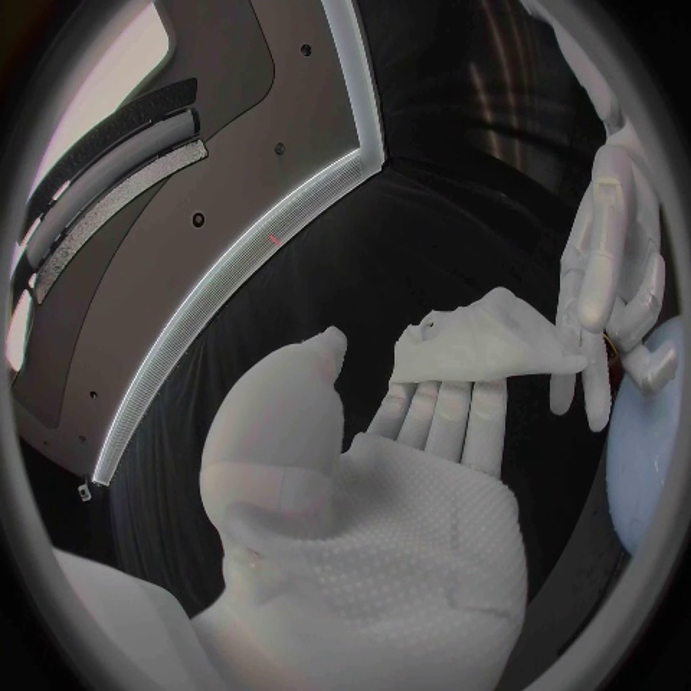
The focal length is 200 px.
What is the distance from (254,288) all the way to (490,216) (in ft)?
4.874

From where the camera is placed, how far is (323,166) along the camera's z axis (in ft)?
3.974

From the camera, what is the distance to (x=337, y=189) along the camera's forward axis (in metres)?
1.340

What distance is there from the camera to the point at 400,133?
46.86 inches

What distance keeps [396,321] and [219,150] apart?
1.203 metres

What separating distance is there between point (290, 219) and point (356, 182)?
633 mm

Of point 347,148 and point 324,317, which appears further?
point 347,148

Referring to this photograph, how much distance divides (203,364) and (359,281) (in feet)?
3.117

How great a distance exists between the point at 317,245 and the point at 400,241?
509 millimetres

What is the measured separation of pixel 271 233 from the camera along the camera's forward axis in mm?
1187

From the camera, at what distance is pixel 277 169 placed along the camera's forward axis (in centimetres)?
101.9

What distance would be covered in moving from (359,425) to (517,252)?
1.009 m

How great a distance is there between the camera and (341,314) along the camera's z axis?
84.6 cm

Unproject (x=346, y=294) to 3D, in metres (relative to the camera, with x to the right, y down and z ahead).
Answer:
(-0.008, -0.191, 0.895)

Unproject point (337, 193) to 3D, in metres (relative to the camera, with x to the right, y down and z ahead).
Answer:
(-0.081, -0.958, 1.358)

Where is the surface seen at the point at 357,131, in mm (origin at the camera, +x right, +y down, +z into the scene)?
(80, -1384, 1213)

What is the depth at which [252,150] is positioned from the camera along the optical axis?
0.856 m

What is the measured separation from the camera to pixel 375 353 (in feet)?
2.362

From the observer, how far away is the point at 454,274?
78.2 cm

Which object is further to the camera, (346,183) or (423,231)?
(346,183)

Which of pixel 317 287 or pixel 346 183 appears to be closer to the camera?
pixel 317 287
